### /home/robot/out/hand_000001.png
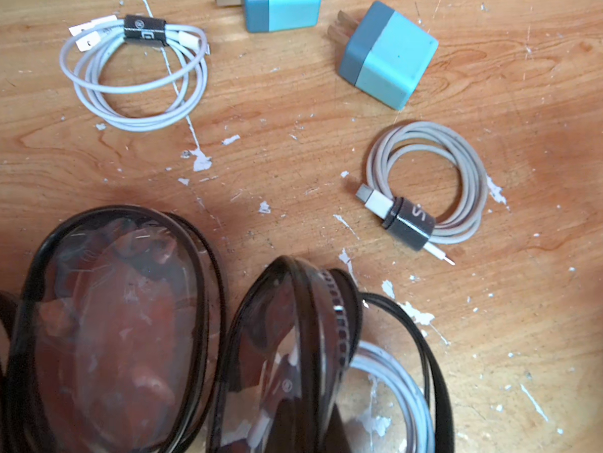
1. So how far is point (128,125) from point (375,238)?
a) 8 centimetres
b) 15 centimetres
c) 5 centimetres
b) 15 centimetres
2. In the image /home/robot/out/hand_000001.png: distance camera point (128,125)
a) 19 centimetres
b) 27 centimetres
a) 19 centimetres
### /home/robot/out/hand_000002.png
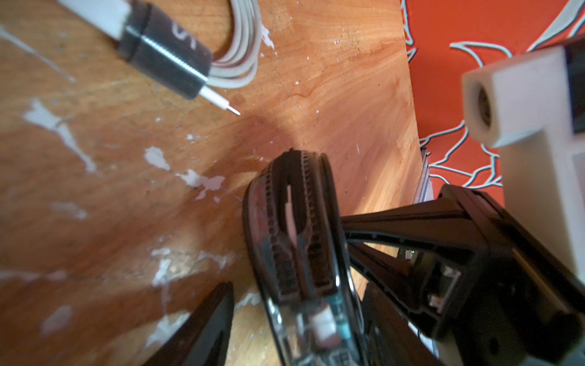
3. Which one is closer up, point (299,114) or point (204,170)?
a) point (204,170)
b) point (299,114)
a) point (204,170)
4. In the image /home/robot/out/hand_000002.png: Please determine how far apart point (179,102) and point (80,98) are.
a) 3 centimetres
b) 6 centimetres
a) 3 centimetres
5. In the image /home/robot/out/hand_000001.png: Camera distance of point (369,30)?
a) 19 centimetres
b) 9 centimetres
a) 19 centimetres
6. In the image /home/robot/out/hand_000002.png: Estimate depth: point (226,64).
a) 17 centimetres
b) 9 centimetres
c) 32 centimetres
b) 9 centimetres
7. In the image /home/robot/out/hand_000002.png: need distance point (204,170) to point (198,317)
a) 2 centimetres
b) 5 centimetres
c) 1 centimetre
b) 5 centimetres
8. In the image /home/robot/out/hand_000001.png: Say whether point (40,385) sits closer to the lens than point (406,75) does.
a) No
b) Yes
b) Yes
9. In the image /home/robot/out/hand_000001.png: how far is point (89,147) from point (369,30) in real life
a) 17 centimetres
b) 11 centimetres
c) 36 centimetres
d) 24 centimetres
a) 17 centimetres
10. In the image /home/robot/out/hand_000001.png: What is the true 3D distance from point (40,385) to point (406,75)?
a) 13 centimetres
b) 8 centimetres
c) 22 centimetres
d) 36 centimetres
c) 22 centimetres
